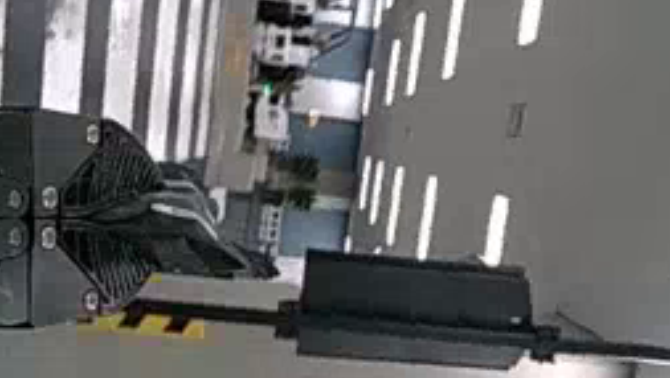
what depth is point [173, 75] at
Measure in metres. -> That's 4.510 m.
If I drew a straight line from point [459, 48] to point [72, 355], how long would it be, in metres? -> Best guess: 5.006 m.
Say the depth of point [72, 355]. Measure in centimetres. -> It's 230.5 cm away.
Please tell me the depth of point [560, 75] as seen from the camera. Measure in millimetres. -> The depth is 3649 mm.
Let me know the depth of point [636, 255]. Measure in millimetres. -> I'd estimate 2587 mm.
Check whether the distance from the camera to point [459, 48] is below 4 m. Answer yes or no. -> no
